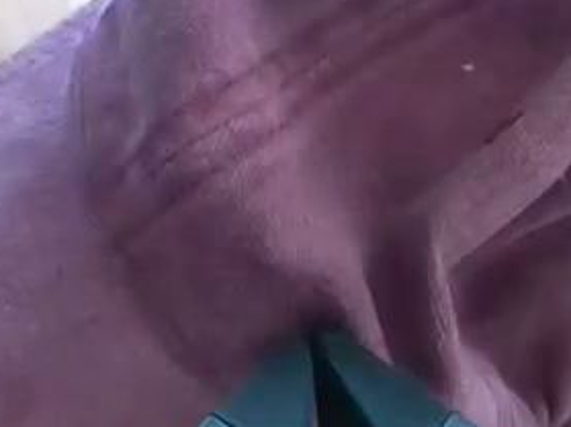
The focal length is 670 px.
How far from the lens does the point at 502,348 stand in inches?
5.27

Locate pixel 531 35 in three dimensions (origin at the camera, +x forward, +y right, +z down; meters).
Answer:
(0.112, 0.040, -0.029)

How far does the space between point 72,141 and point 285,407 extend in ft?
0.221

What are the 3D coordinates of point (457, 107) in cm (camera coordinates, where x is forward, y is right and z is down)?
(11.3, 2.8, -1.8)

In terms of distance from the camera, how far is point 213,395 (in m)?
0.110

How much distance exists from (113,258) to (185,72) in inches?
1.31

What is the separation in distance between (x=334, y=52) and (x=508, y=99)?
0.101 ft

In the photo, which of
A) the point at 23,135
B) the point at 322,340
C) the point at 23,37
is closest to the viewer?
the point at 322,340

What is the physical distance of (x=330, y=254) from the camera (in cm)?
10.6

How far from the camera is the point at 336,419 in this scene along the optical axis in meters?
0.089

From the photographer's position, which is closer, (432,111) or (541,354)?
(432,111)

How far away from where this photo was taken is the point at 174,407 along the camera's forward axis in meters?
0.110

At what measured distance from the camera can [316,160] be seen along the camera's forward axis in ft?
0.355

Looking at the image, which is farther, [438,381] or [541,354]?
[541,354]

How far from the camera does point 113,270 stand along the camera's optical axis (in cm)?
11.1

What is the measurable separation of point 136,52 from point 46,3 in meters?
0.101

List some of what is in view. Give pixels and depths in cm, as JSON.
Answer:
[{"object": "maroon cap", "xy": [222, 238], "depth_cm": 10.2}]

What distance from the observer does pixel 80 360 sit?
0.362 ft
